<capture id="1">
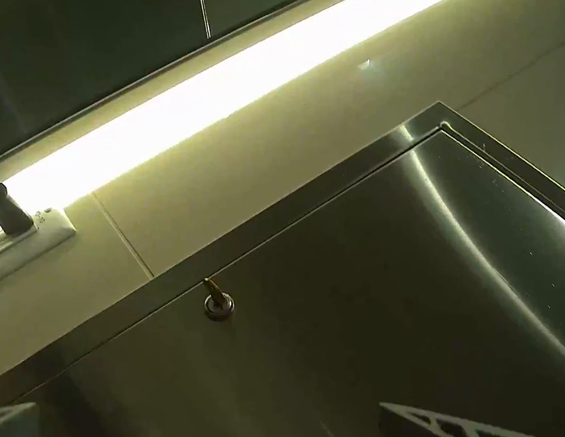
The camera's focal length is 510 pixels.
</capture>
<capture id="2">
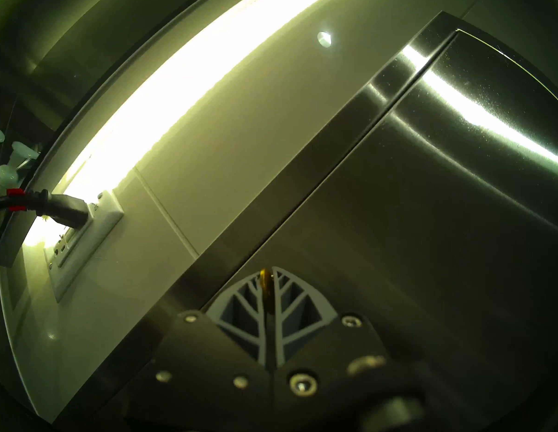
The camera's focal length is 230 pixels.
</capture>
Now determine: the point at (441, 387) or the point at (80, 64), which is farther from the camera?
the point at (80, 64)
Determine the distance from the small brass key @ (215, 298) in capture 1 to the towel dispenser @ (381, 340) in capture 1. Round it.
12cm
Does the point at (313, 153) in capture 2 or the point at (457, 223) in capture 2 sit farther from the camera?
the point at (313, 153) in capture 2
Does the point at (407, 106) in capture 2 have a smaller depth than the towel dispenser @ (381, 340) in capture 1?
yes
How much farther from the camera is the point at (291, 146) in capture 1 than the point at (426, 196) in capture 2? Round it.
34cm
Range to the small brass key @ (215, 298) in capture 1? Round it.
35cm
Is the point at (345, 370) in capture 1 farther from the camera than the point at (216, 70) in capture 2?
yes
